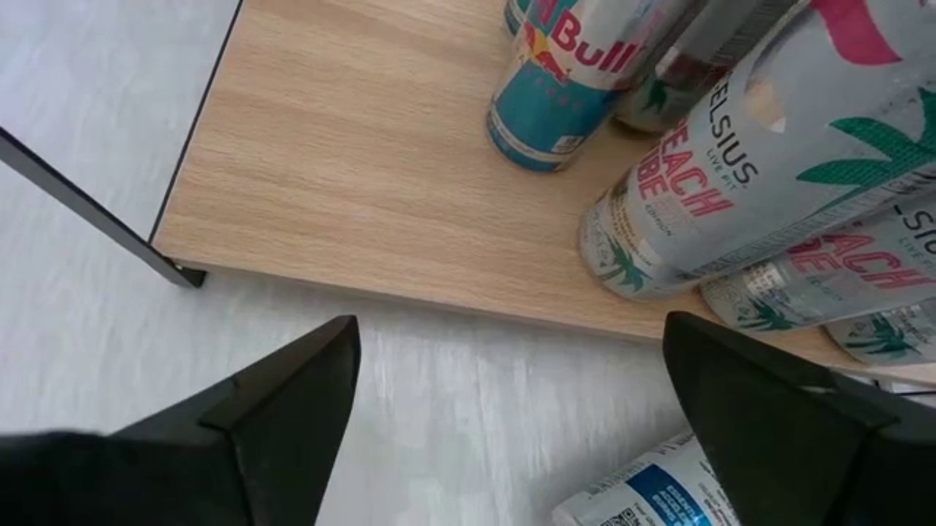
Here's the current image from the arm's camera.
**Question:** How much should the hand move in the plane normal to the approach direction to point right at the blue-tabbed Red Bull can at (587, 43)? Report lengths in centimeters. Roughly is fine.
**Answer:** 3 cm right; 7 cm up

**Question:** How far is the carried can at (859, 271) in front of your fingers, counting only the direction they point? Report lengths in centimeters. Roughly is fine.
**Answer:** 5 cm

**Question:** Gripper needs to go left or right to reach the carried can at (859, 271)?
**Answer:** Right

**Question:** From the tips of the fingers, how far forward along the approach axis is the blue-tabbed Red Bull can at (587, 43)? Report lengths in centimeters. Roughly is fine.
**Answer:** 8 cm

